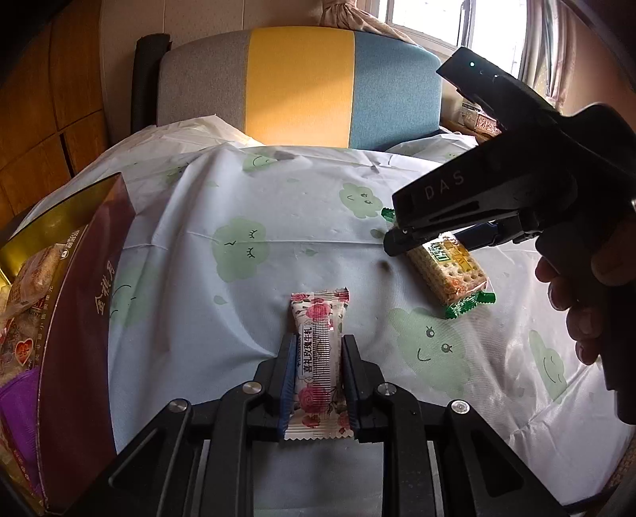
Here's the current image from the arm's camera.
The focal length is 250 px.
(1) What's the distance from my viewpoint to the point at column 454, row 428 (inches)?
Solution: The depth is 2.1 inches.
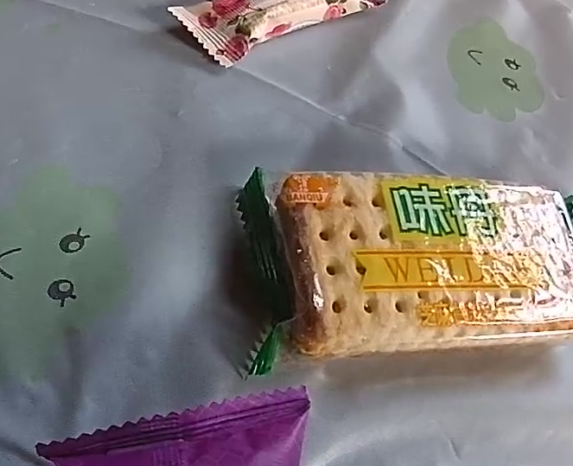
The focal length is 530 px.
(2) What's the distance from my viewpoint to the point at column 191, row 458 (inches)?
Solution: The depth is 3.5 inches.
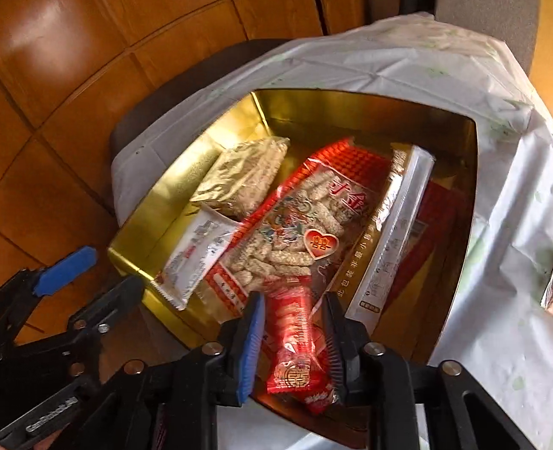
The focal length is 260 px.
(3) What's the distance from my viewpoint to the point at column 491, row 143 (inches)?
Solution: The depth is 8.4 inches.
